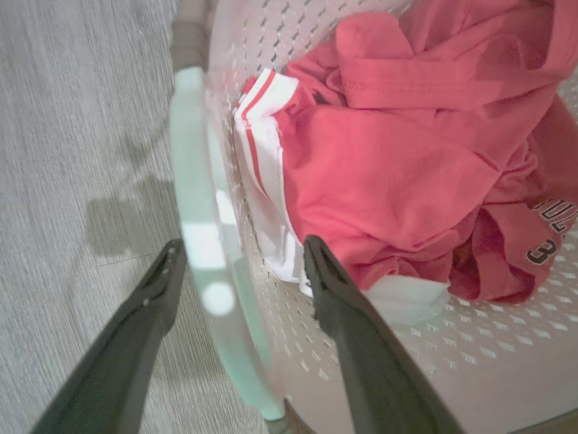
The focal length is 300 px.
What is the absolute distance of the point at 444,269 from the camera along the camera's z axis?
213mm

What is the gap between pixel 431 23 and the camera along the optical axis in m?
0.176

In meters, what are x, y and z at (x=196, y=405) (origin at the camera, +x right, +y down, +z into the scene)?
(-0.086, 0.177, 0.267)

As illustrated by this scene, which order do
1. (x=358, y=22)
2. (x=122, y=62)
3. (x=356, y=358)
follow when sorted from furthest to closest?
(x=122, y=62), (x=358, y=22), (x=356, y=358)

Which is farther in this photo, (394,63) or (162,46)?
(162,46)

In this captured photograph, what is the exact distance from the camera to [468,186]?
0.189 meters

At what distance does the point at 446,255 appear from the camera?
0.702 feet

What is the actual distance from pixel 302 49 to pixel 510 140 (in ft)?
0.474

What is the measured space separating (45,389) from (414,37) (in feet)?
1.304

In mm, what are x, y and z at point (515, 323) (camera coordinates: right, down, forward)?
(136, 65, 190)

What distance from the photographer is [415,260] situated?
20.8 cm

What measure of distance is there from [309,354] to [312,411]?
39 mm

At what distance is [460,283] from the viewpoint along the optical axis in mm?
217

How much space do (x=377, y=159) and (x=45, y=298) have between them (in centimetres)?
28.3

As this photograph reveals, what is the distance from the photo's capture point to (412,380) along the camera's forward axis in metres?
0.059

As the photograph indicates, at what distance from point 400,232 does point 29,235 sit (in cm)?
28.3

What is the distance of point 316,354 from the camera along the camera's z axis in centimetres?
16.9

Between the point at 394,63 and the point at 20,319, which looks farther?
the point at 20,319

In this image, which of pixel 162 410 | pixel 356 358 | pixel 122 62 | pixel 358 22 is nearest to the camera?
pixel 356 358

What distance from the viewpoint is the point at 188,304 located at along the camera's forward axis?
25.5cm

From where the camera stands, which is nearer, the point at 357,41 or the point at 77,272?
the point at 357,41

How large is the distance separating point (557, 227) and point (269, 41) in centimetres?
24.2

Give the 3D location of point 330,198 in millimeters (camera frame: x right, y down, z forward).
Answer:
(25, -11, 184)
